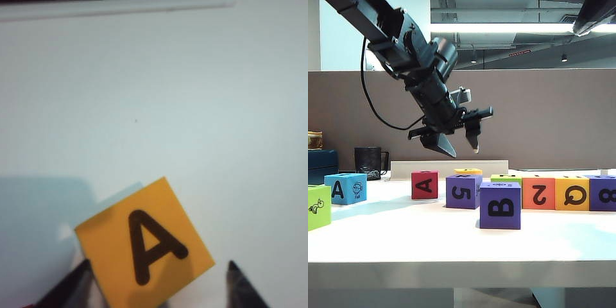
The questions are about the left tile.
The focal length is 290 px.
left or right to line up w/ the block at (143, 247)?
left
In the direction the gripper is pointing, how far off is the block at (143, 247)? A rough figure will do.
about 29 millimeters
